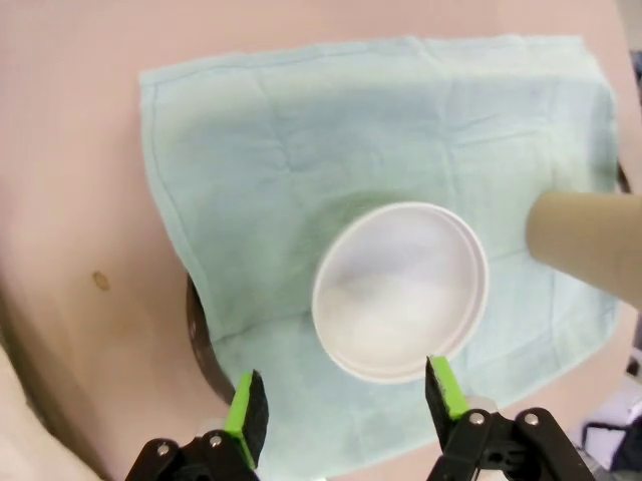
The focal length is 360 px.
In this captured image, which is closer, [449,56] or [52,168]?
[52,168]

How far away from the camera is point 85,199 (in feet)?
0.65

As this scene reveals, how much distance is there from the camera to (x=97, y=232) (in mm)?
205

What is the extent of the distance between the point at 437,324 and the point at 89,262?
25.1cm

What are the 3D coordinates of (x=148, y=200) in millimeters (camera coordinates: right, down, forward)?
(-105, -30, 212)

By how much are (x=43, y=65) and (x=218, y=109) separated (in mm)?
127

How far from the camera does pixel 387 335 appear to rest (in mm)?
255

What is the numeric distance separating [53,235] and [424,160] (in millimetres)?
264

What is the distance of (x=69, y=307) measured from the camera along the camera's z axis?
0.680 ft

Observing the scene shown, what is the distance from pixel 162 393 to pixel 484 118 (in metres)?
0.33

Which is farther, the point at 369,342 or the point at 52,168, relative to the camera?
the point at 369,342

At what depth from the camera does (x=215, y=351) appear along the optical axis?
0.793ft

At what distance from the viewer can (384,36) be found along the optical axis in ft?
0.78

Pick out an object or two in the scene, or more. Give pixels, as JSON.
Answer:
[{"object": "bowl", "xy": [401, 291]}]

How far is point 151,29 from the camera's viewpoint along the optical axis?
187 mm

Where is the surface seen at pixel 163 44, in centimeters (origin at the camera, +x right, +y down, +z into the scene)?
(-9.6, -12.9, 19.2)

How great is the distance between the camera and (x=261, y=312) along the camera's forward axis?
24.5cm
